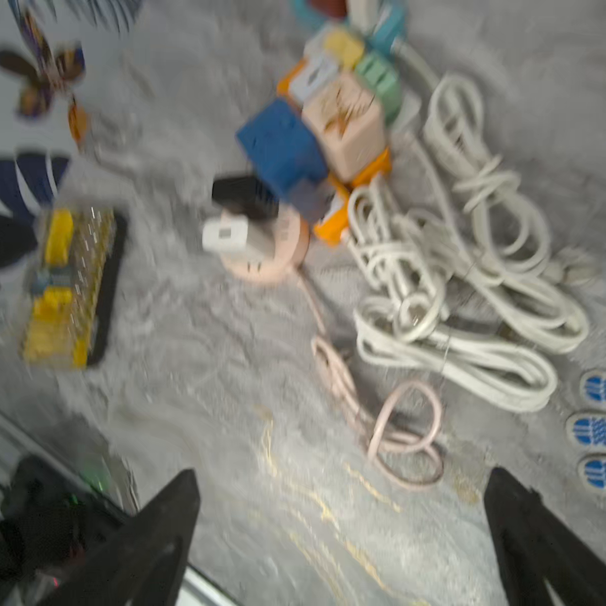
Is the white plug @ [234, 236] rightward of where the gripper currently is? Reply YES or NO.
=> NO
In the direction the gripper is pointing, how far off is the white plug @ [234, 236]? A rough figure will do.
=> 254 mm
